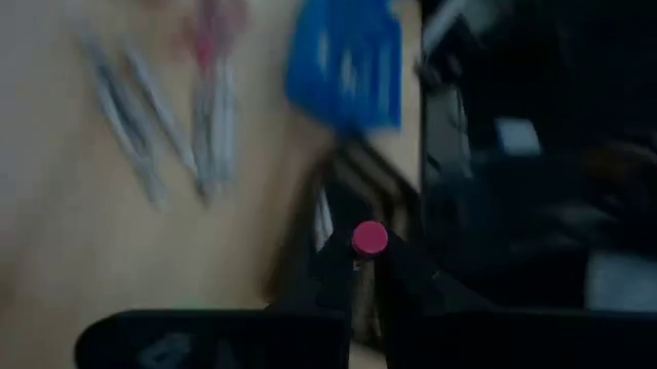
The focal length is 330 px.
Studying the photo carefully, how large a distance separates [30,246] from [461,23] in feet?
2.39

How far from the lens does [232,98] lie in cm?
26.0

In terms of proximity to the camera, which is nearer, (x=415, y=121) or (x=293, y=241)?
(x=293, y=241)

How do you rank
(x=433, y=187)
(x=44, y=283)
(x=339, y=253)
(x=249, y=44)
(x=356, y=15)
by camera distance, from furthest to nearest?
(x=433, y=187) → (x=356, y=15) → (x=249, y=44) → (x=44, y=283) → (x=339, y=253)

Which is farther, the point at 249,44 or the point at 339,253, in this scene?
the point at 249,44

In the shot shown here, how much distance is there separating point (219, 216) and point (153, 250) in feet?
0.15

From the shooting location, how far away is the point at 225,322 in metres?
0.03

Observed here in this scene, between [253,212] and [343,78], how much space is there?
7.34 inches

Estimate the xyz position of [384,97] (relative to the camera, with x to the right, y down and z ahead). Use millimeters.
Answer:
(56, -93, 344)

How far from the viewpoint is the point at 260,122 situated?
27.4 centimetres

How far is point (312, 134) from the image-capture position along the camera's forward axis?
1.028 feet

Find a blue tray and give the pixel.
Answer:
[344,72]

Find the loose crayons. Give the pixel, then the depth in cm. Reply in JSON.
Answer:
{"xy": [169, 122], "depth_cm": 21.8}

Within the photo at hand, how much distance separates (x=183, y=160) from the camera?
221 millimetres

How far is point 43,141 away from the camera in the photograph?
6.78 inches

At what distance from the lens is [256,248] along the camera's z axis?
243 millimetres

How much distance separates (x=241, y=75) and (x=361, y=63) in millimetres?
166

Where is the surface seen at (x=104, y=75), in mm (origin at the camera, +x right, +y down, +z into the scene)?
(-138, -68, 200)

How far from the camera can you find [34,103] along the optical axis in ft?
0.57
